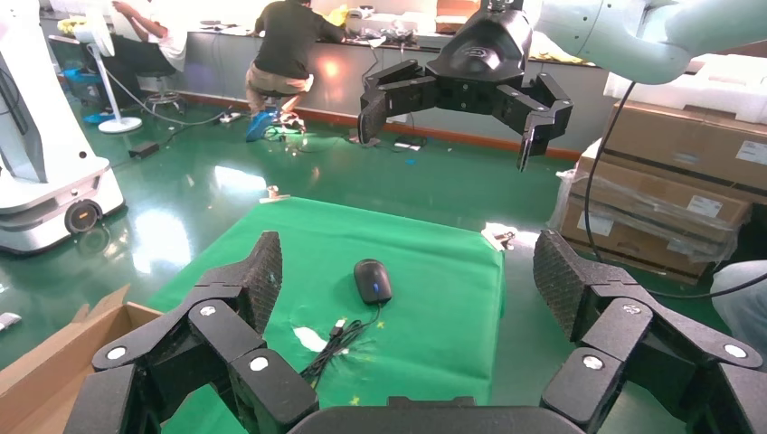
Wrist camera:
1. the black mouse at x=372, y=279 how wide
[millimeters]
60 mm
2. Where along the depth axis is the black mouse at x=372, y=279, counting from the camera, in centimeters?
69.8 cm
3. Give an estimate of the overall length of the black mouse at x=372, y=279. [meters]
0.089 m
